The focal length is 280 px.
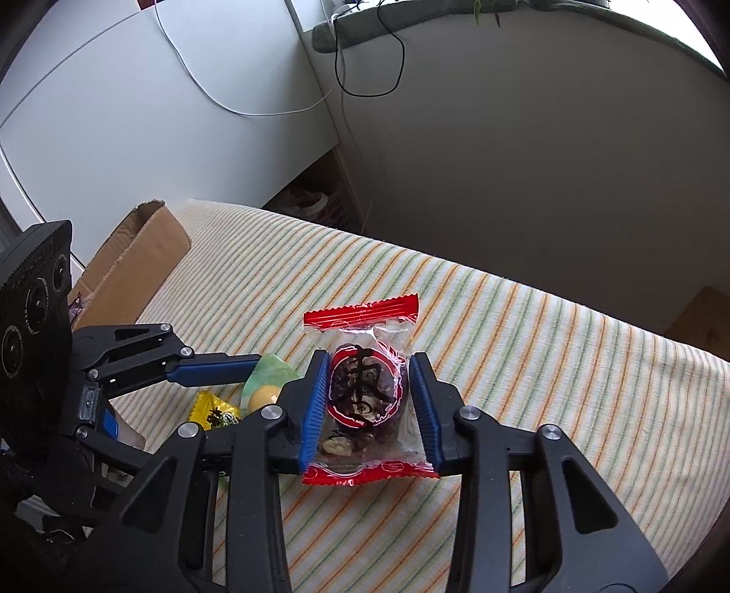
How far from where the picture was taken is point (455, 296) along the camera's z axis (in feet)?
0.492

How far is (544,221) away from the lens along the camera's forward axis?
467mm

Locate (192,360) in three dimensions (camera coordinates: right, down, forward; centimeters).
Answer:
(-9.1, 3.8, 12.3)

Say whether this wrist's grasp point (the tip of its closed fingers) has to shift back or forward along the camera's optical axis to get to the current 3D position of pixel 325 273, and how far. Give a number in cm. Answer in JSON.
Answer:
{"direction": "forward", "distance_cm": 5.9}

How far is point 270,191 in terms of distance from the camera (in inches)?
22.05

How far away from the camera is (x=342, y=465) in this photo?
0.091m

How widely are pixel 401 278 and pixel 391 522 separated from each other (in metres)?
0.133

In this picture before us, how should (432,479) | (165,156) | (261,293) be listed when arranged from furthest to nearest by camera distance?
(165,156)
(261,293)
(432,479)

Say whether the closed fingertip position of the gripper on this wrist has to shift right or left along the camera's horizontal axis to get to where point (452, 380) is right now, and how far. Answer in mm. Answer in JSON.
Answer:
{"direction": "right", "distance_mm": 40}

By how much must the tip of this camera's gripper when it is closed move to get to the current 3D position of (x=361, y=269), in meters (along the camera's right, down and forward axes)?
(-0.004, -0.048, 0.052)

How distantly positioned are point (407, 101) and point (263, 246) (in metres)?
0.424

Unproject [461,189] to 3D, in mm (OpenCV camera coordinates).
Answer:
(201, -209, 541)

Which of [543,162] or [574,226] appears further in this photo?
[574,226]

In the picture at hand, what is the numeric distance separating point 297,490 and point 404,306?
104mm

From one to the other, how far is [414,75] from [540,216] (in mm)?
361

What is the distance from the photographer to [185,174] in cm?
39.5

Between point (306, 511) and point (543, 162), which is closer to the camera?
point (306, 511)

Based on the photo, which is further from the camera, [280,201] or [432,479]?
[280,201]

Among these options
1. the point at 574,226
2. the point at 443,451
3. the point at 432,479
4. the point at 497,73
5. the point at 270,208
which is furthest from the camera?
the point at 270,208

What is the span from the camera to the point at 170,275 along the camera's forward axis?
25.8 cm

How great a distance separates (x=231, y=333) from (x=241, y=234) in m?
0.113

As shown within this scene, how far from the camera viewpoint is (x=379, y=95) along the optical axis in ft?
1.497

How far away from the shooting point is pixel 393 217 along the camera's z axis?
2.477ft

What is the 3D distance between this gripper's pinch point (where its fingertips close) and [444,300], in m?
0.056

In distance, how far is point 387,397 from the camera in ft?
0.314

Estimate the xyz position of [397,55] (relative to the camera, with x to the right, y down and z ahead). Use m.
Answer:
(0.056, -0.423, 0.378)

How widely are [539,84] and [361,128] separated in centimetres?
40.2
